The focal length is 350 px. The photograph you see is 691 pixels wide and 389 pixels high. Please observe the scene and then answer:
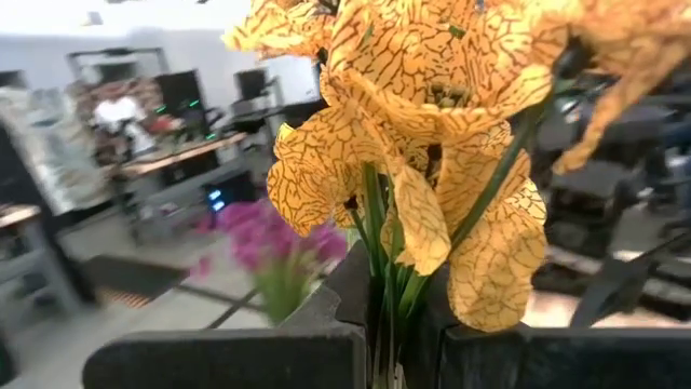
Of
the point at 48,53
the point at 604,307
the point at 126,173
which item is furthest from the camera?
the point at 48,53

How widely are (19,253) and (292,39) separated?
3106 mm

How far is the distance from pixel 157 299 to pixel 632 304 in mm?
2831

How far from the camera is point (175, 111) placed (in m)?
3.732

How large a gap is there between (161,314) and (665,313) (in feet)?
8.650

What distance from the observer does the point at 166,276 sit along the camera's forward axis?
283.1 centimetres

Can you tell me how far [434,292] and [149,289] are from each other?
309.8cm

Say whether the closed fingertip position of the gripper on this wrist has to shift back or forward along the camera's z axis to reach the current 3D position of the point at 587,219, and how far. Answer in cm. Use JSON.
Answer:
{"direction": "forward", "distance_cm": 20.8}

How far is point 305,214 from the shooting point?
0.325 feet

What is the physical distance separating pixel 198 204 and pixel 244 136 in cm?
89.3

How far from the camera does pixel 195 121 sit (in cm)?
375.0

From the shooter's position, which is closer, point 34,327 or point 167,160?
point 34,327

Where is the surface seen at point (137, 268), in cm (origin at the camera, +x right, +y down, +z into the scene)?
(-185.5, 62.0, 304.6)

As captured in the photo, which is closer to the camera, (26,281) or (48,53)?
(26,281)

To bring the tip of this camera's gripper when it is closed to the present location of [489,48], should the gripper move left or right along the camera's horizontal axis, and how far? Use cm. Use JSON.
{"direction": "right", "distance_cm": 2.1}

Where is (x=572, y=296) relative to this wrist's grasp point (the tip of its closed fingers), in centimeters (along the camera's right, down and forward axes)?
(40.9, 16.6, 53.9)

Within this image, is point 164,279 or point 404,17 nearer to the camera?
point 404,17

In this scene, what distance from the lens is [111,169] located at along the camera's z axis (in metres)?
3.245

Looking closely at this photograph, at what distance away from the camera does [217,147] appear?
3596 millimetres

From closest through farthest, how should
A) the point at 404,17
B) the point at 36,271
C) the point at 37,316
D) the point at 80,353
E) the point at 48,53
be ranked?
the point at 404,17
the point at 80,353
the point at 36,271
the point at 37,316
the point at 48,53

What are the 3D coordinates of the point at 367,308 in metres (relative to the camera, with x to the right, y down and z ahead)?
(0.003, 0.021, 0.065)

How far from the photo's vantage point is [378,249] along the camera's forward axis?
0.088 m

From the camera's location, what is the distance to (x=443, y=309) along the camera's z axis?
6.5cm

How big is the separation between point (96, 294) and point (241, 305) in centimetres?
118.7

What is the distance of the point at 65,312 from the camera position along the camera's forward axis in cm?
254.9

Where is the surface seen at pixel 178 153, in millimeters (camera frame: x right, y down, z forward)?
(-1611, -415, 3294)

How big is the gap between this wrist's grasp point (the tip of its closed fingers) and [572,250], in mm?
299
